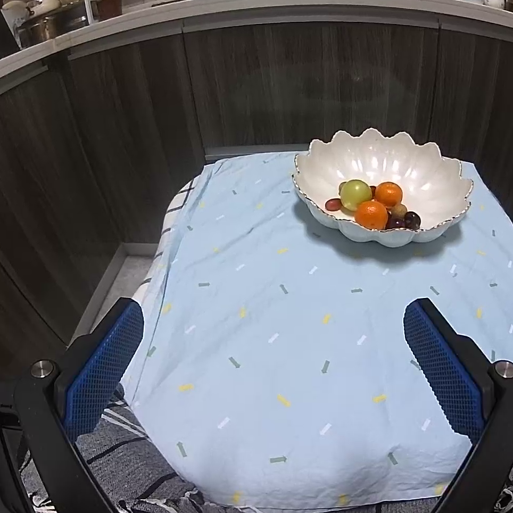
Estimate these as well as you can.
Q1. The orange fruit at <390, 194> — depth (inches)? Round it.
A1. 19 in

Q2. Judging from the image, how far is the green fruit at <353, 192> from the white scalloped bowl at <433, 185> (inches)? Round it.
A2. 6 in

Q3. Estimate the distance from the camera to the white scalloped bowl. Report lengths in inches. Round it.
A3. 20 in

